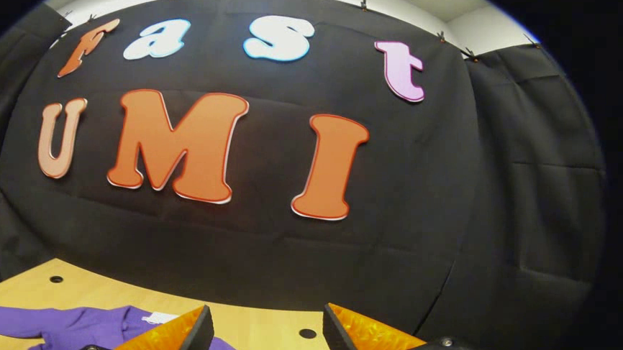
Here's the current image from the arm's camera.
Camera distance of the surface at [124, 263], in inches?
19.1 in.
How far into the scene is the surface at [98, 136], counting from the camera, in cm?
42.4 cm.
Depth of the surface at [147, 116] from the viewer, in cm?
45.8 cm.
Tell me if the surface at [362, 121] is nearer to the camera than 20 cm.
No.
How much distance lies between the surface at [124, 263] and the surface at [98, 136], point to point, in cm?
45.0 cm.
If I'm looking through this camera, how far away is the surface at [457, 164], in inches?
26.5 in.
